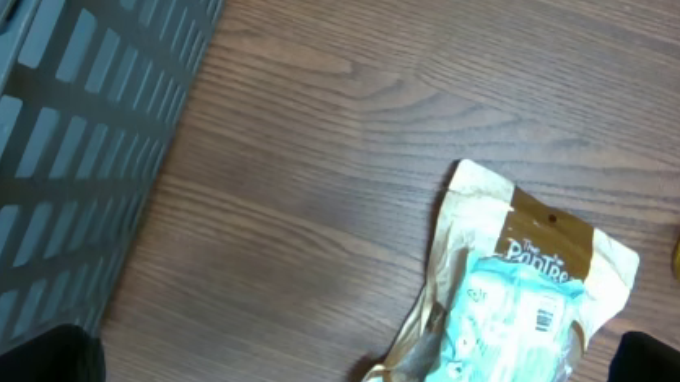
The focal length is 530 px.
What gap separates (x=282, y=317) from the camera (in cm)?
39.3

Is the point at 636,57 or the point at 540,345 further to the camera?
the point at 636,57

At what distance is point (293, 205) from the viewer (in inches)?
15.52

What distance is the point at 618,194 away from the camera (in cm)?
39.4

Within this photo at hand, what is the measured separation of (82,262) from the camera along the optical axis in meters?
0.292

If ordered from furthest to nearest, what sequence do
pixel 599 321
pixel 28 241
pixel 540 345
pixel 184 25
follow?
pixel 599 321 > pixel 540 345 > pixel 184 25 > pixel 28 241

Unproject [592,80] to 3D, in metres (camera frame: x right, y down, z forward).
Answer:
(0.192, -0.084, 0.395)

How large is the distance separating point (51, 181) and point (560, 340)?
0.307m

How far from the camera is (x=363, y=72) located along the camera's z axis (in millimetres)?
396

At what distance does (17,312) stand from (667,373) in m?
0.243

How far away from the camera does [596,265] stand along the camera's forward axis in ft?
1.225

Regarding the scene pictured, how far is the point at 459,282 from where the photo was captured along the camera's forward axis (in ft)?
1.147

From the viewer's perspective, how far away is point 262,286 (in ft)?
1.291

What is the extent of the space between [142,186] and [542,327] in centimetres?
27.7

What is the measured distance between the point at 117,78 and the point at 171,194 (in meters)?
0.162

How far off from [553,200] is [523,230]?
4.8cm

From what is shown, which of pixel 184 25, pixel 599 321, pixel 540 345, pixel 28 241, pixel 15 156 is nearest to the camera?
pixel 15 156

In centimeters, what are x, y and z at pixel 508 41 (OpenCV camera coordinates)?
(12.8, -11.4, 39.6)

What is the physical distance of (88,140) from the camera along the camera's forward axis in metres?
0.237

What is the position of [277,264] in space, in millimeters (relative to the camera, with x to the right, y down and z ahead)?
(-46, 54, 394)

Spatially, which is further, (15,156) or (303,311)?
(303,311)

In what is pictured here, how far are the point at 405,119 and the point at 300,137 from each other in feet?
0.263
